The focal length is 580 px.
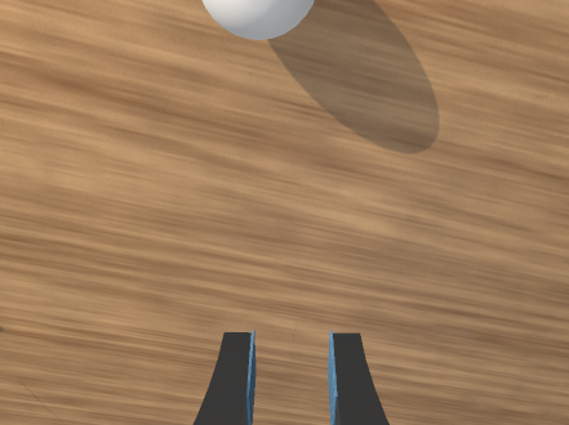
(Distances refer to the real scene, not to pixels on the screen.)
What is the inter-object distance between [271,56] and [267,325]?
0.161 metres

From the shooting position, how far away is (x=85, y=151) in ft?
0.887

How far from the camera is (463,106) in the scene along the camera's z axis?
25.4 centimetres

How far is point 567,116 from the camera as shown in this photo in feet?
0.840

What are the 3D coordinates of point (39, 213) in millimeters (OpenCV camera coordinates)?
(-122, 1, 291)

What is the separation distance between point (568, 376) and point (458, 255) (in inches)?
5.32

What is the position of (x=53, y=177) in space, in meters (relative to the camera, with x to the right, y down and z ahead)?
(-0.110, -0.017, 0.279)

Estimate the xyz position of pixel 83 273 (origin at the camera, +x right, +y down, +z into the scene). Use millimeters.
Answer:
(-109, 33, 314)

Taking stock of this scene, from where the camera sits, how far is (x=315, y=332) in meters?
0.340

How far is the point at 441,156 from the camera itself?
269 millimetres

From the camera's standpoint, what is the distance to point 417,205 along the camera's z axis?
0.285 metres

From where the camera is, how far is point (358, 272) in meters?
0.311

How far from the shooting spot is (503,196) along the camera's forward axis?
281 millimetres

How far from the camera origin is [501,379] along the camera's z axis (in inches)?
14.29
